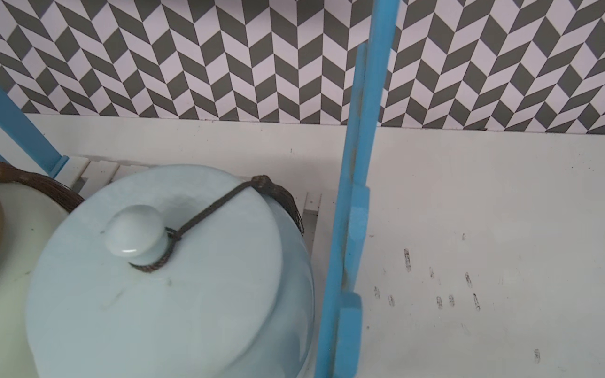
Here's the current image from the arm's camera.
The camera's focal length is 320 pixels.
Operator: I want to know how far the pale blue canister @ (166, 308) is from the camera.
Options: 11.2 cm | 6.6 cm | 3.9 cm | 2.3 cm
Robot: 11.2 cm
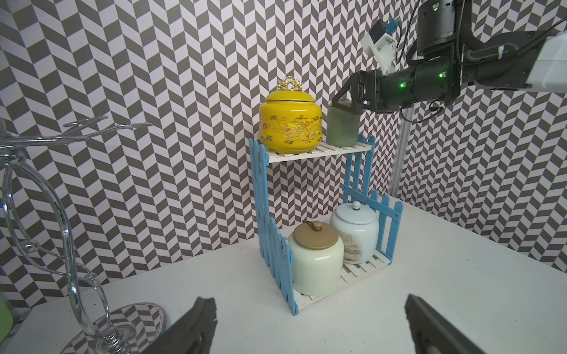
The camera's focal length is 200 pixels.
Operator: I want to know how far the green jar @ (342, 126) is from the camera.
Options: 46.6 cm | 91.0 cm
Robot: 46.6 cm
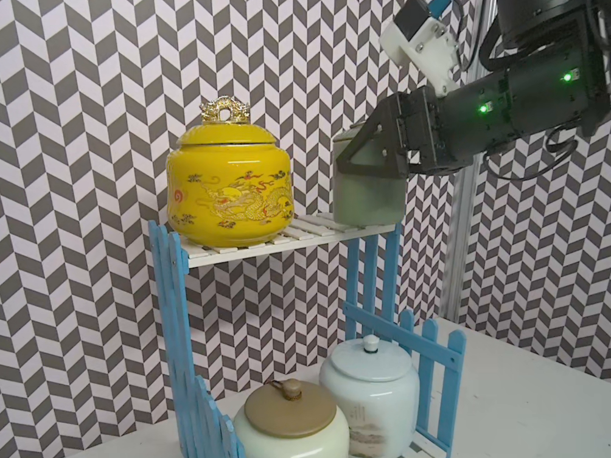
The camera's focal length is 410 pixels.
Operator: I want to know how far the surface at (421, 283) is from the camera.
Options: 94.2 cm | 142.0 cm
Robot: 94.2 cm
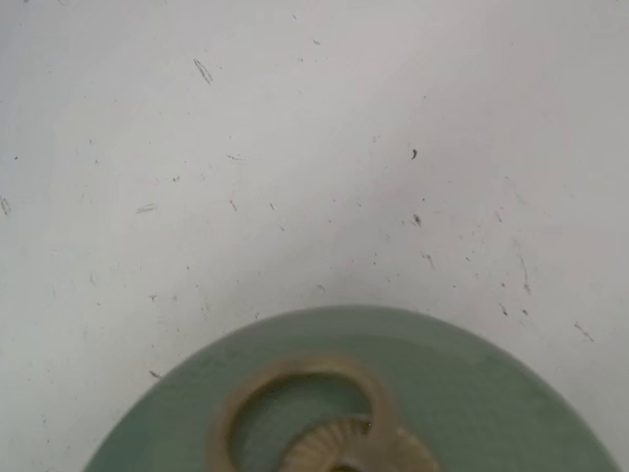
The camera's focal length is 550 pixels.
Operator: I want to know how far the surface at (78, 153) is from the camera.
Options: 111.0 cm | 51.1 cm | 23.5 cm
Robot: 23.5 cm
